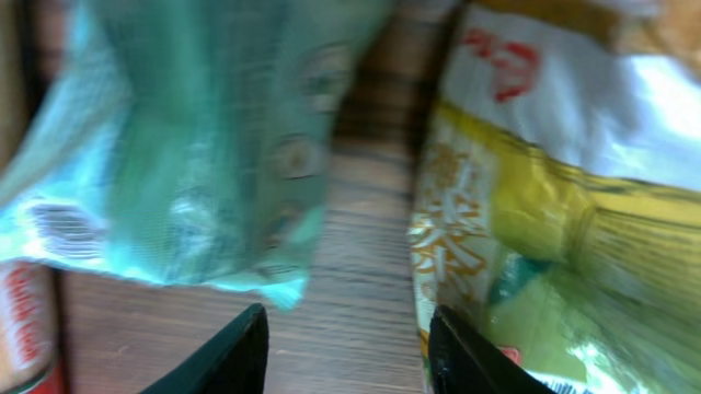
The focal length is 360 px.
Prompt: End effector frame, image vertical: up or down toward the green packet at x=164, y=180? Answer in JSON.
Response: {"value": "up"}

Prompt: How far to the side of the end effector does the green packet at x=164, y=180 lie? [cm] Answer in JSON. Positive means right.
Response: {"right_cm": -3.5}

